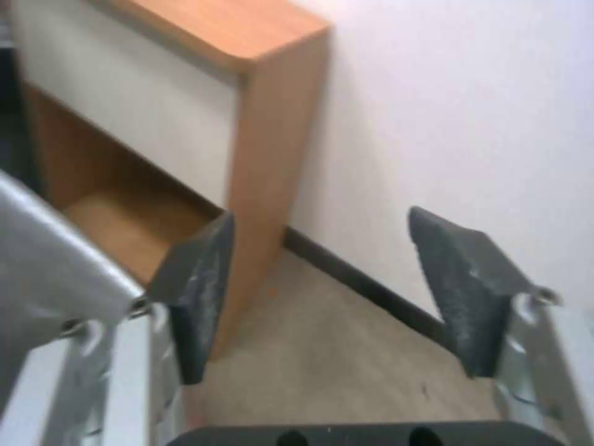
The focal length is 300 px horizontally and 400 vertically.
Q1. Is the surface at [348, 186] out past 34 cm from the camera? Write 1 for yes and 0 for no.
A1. 1

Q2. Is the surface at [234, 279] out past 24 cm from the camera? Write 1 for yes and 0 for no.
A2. 1

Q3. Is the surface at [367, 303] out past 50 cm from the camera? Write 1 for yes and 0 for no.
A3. 1

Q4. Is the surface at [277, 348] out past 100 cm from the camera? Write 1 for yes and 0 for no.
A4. 0

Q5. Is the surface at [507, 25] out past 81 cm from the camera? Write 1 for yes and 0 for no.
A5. 0

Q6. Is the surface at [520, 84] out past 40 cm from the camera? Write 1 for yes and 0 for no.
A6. 1

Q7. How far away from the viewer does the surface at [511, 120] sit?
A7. 51.5 cm

